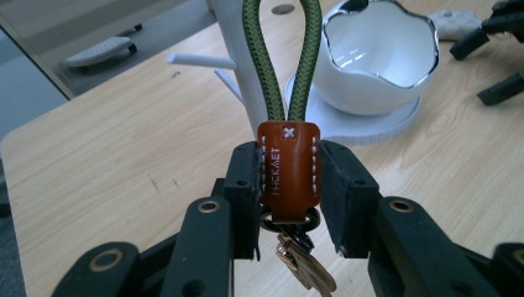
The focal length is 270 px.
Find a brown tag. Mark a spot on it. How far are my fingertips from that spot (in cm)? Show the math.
Where the fingertips would meet: pixel (284, 166), depth ≈ 11.4 cm
Brown tag: pixel (288, 139), depth ≈ 9.5 cm
Ahead = object depth − fingertip depth = 9.5 − 11.4 = -1.9 cm
Right of the fingertips ≈ 0.0 cm
Down from the fingertips ≈ -1.1 cm
Total distance = √(ahead² + right² + down²) = √((-1.9)² + 0.0² + (-1.1)²) = 2.2 cm
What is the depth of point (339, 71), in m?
0.250
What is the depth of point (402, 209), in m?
0.070
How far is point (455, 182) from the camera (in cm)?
25.5
